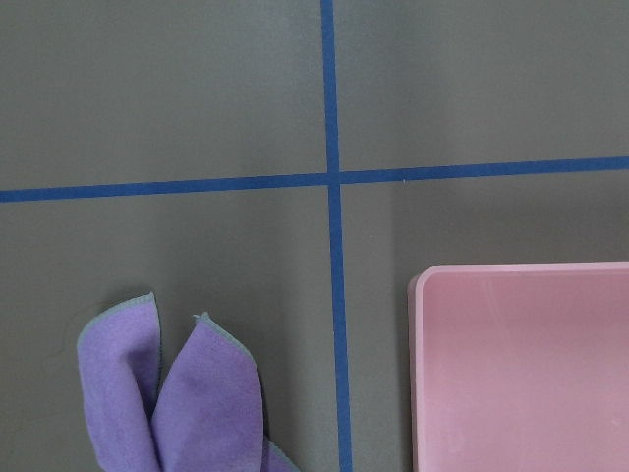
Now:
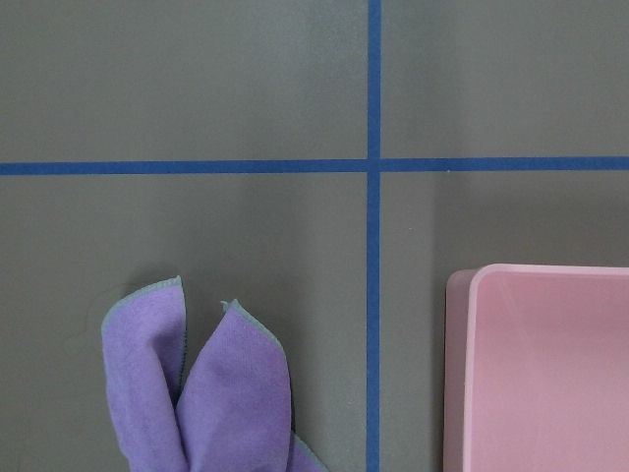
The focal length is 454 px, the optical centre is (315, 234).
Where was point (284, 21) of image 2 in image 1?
[243, 46]
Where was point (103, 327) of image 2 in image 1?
[78, 345]
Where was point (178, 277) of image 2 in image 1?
[151, 294]
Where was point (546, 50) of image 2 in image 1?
[491, 63]
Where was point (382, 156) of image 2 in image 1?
[342, 169]
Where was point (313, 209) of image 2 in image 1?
[278, 223]
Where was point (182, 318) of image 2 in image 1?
[156, 332]
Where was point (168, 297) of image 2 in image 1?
[141, 313]
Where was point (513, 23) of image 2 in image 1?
[458, 39]
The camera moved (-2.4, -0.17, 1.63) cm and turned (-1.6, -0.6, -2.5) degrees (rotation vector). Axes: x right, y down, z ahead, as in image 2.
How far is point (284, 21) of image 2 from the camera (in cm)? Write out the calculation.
Same point in image 1: (243, 46)
Lens distortion: small
With the camera's turn undone = (243, 46) rotated by (1.6, 0.6, 2.5) degrees = (256, 28)
Disparity in x = 256 - 284 = -28 px
Pixels from centre = 256 - 315 = -59 px
Depth = (focal length * move right - pixels from centre * move ahead) / disparity = (454 * (-2.4) - (-59) * 1.63) / (-28) = (-1089.6 - (-96.17)) / (-28) = -993.43 / (-28) = 35.5 cm
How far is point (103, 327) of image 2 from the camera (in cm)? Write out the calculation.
Same point in image 1: (78, 345)
Lens distortion: small
With the camera's turn undone = (78, 345) rotated by (1.6, 0.6, 2.5) degrees = (81, 321)
Disparity in x = 81 - 103 = -22 px
Pixels from centre = 81 - 315 = -234 px
Depth = (focal length * move right - pixels from centre * move ahead) / disparity = (454 * (-2.4) - (-234) * 1.63) / (-22) = (-1089.6 - (-381.42)) / (-22) = -708.18 / (-22) = 32.2 cm
